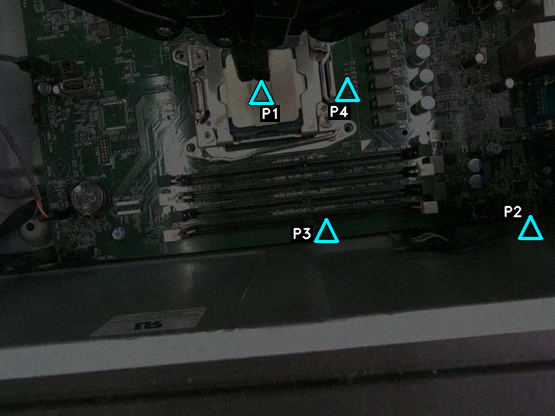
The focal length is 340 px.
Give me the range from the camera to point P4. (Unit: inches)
Roughly 7.8 in.
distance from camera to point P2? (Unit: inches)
Roughly 7.0 in.
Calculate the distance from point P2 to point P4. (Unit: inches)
Roughly 4.8 in.
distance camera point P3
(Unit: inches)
Roughly 8.0 in.
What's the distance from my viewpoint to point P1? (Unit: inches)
Roughly 7.6 in.
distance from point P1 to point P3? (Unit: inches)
Roughly 3.5 in.
